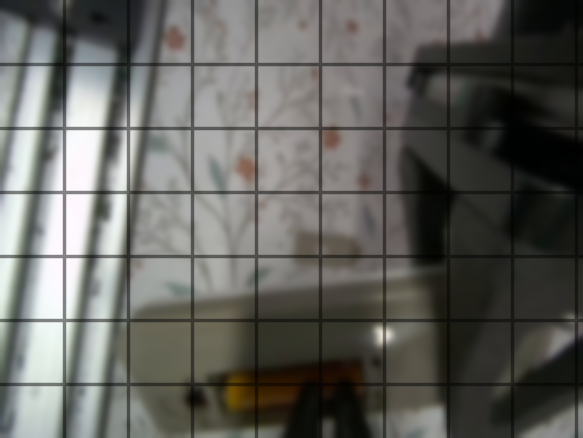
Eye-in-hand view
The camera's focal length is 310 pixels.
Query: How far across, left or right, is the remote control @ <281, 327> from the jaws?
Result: left: 11 mm
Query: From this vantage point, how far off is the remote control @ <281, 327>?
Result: 81 mm
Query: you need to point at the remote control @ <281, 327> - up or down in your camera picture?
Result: up
